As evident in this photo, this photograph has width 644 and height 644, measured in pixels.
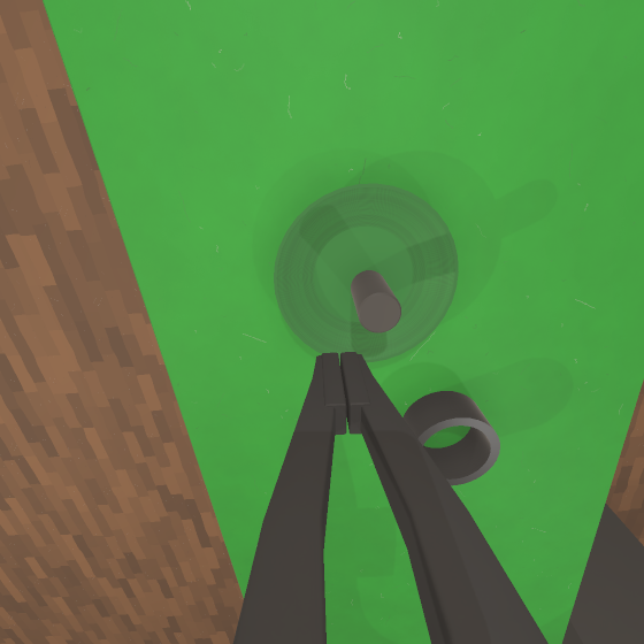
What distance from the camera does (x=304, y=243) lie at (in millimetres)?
311

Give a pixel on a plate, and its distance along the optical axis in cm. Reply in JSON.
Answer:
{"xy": [353, 247], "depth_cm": 32.3}

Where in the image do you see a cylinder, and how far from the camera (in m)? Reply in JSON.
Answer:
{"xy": [375, 301], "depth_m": 0.267}

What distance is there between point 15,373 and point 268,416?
4.124 feet

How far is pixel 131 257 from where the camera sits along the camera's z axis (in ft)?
1.078

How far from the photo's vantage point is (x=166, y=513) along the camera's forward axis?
4.742 feet

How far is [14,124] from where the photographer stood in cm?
87.7

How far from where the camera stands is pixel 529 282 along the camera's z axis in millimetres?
342

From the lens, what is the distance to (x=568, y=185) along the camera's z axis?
306 mm

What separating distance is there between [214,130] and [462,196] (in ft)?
0.743

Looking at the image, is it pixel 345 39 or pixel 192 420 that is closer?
pixel 345 39

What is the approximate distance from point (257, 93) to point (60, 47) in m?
0.154

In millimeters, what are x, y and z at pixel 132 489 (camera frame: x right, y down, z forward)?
(-778, 688, 1388)

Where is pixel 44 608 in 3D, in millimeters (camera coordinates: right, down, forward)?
(-1405, 1452, 1708)

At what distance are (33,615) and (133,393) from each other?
157.7 centimetres

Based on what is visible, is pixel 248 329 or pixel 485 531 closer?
pixel 248 329

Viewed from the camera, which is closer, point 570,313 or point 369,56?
point 369,56

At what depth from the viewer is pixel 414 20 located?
259 mm

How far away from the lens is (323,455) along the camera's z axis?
9.7 centimetres
